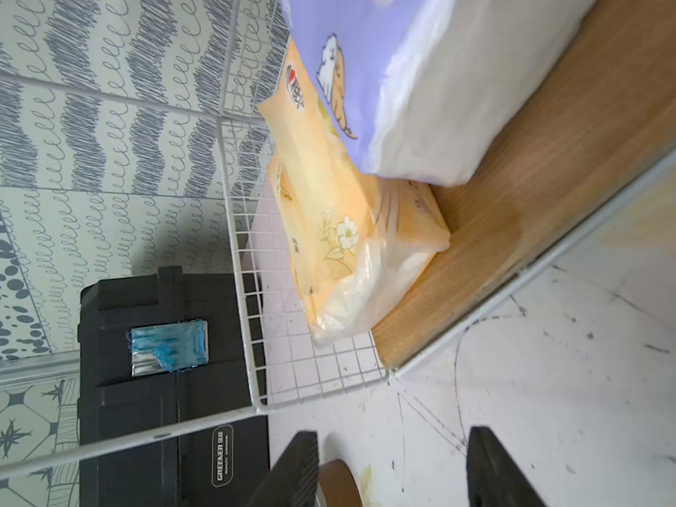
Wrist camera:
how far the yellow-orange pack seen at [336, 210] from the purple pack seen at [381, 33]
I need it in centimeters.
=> It comes to 7.4cm.
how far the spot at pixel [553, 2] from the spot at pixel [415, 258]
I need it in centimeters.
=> It comes to 9.2cm.
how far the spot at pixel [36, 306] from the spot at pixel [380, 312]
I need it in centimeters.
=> It comes to 62.5cm.
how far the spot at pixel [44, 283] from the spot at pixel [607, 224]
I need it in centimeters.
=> It comes to 67.6cm.
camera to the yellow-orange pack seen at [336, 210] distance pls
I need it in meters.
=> That's 0.157m.
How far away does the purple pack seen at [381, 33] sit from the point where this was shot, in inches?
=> Roughly 3.7in.
